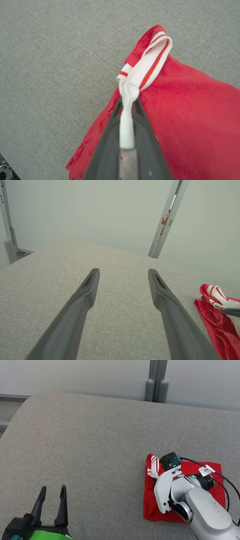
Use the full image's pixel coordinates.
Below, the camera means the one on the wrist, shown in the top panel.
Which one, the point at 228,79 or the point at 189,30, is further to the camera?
the point at 189,30

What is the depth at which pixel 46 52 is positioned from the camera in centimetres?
17.6

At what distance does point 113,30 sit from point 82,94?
0.323 ft

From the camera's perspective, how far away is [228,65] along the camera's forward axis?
14.5 centimetres

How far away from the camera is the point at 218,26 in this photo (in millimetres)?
161

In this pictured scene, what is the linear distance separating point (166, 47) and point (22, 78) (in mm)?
192

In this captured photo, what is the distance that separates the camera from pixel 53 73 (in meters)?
0.167

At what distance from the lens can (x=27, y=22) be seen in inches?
7.66

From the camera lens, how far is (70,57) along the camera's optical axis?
168mm

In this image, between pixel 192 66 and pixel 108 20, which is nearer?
pixel 192 66

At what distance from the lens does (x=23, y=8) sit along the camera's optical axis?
203 millimetres

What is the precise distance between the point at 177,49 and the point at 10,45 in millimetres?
246

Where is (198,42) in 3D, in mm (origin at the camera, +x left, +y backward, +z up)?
(-101, -156, 62)

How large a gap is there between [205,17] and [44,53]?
23.3 centimetres

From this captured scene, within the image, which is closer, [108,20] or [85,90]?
[85,90]

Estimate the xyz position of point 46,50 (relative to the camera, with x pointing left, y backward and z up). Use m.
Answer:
(0.106, -0.177, 0.057)

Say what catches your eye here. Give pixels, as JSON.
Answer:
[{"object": "red cloth", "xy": [200, 112]}]

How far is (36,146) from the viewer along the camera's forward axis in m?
0.155
